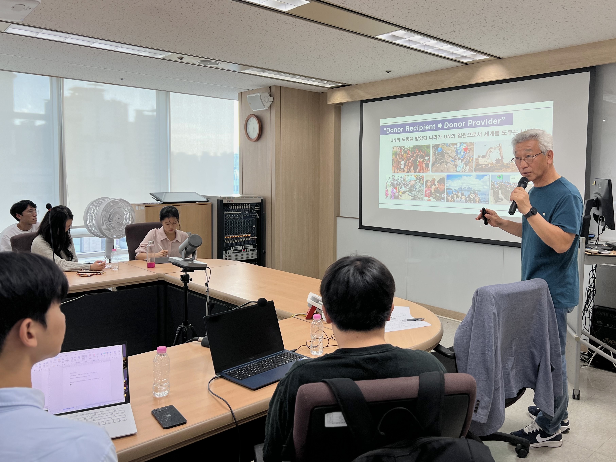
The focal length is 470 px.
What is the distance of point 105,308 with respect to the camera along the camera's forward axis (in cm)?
358

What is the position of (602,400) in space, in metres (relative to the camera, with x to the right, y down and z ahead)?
(2.02, 1.17, 3.24)

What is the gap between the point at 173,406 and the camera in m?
1.55

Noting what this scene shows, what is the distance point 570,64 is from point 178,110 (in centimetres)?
498

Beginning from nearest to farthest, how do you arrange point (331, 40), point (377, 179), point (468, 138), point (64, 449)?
1. point (64, 449)
2. point (331, 40)
3. point (468, 138)
4. point (377, 179)

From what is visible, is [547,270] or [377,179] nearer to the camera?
[547,270]

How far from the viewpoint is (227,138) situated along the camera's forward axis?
7.36 metres

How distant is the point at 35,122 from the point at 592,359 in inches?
254

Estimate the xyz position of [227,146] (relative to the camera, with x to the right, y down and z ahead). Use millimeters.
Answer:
(-1261, -1320, 7363)

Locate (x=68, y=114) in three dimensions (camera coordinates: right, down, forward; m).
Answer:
(-3.03, -1.47, 5.95)

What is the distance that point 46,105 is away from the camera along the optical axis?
5836 millimetres

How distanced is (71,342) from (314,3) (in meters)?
2.89

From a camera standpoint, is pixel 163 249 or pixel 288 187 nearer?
pixel 163 249

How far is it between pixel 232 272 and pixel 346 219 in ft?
9.28

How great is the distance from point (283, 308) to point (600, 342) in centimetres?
244

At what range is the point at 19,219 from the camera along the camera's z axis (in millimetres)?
4684

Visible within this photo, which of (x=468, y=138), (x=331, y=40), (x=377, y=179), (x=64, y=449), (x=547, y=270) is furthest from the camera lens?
(x=377, y=179)

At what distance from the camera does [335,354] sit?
1.17m

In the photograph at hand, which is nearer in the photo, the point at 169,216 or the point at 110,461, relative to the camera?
the point at 110,461

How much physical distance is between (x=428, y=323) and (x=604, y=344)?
1.80 m

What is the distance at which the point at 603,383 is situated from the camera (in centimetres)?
351

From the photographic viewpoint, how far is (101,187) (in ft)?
20.5

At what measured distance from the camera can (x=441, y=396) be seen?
1.04 meters
